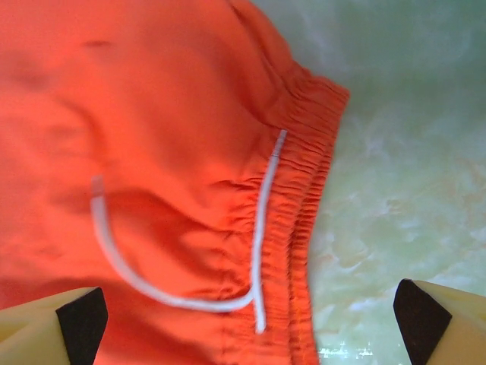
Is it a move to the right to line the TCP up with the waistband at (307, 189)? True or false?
True.

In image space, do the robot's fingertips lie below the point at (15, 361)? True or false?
False.

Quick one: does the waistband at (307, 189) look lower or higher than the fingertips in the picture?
Higher.

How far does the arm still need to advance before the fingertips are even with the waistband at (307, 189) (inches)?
4

